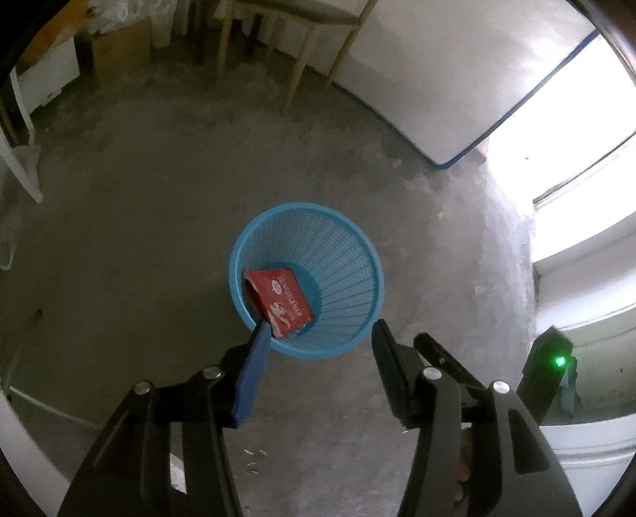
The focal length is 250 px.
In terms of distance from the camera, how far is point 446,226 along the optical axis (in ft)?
2.91

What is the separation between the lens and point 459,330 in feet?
2.48

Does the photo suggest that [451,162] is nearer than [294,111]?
No

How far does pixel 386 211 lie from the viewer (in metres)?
0.79

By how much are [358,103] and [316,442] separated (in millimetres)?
1313

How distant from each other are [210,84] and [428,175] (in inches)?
39.80

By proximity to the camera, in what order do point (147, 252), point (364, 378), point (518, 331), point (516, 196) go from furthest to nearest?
point (516, 196), point (518, 331), point (364, 378), point (147, 252)

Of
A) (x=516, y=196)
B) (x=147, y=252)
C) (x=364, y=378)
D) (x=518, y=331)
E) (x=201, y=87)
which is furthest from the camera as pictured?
(x=516, y=196)

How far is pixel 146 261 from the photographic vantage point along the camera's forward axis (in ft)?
1.61

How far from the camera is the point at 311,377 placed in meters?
0.55

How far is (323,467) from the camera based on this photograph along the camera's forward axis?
0.48 m

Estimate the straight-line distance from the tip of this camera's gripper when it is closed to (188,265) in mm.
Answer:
505

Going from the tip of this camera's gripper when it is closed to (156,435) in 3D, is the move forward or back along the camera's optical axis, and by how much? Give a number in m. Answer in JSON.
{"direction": "back", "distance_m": 0.078}

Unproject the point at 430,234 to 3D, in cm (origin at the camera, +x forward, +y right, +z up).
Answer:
(83.6, 41.7, 12.5)

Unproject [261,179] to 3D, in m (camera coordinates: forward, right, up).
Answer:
(0.661, -0.163, 0.253)

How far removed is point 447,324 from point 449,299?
0.09 metres

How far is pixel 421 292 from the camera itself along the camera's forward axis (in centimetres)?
73.7

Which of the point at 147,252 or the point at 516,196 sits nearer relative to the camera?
the point at 147,252

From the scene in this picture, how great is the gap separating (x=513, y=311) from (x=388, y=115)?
1137 mm

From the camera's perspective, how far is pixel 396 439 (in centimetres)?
56.0

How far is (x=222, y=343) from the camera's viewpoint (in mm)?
507

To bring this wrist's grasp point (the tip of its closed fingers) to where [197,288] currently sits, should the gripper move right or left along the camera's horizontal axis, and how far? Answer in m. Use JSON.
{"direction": "left", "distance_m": 0.280}

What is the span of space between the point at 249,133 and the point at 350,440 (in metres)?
0.97

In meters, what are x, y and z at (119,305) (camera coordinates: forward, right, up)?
(0.436, -0.471, -0.089)

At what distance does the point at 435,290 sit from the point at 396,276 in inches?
6.72

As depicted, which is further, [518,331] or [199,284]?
[518,331]

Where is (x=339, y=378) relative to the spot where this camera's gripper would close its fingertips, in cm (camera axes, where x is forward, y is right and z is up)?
(44.0, 5.5, -24.4)
